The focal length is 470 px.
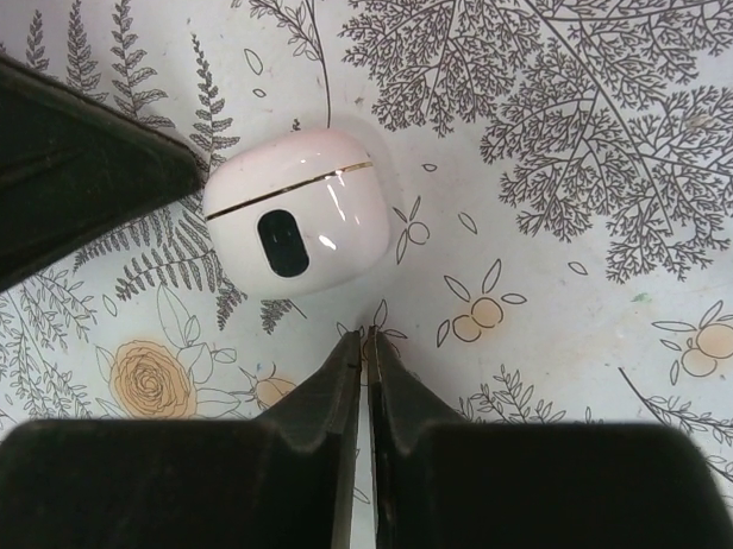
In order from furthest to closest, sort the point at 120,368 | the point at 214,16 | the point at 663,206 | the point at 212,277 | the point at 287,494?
1. the point at 120,368
2. the point at 212,277
3. the point at 214,16
4. the point at 663,206
5. the point at 287,494

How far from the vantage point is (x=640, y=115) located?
0.386ft

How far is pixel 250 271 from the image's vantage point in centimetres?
13.6

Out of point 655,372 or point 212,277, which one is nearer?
point 655,372

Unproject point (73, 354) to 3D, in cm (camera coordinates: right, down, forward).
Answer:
(-12.3, 3.4, 19.4)

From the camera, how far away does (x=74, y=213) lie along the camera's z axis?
0.414 feet

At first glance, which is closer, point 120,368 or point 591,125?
point 591,125

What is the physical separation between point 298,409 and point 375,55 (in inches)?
3.96

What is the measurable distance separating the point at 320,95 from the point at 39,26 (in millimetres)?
108

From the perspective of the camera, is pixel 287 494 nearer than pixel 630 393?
Yes

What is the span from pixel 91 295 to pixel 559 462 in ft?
0.641

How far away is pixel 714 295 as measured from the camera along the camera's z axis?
0.400 ft

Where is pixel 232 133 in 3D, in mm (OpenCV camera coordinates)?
(-43, -45, 151)

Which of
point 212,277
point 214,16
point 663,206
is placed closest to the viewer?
point 663,206

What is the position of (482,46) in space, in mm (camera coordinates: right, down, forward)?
(31, -61, 125)

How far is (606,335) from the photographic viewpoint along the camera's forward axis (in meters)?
0.132

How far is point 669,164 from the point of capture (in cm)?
11.8

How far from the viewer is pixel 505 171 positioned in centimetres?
13.0

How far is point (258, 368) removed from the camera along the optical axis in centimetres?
16.9

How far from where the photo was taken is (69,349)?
0.638ft

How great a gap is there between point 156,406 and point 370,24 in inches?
6.34

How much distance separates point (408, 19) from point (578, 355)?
10.7cm
